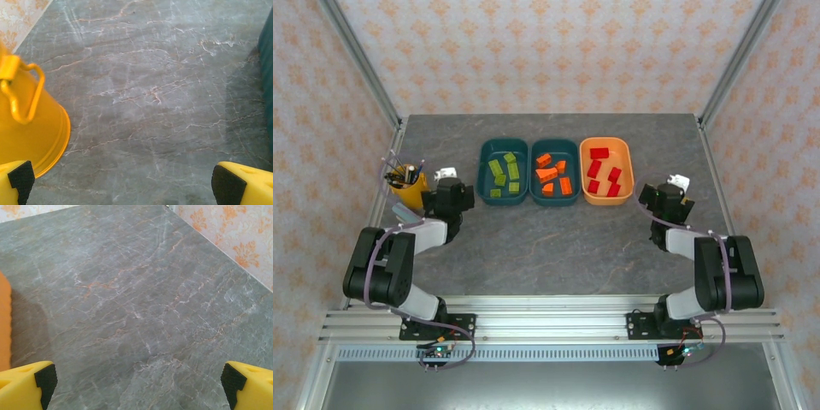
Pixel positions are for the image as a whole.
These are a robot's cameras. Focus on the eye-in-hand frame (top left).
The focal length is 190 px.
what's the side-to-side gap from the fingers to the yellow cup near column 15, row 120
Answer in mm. 70 millimetres left
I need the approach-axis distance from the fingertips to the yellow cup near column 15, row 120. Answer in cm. ~3.1 centimetres
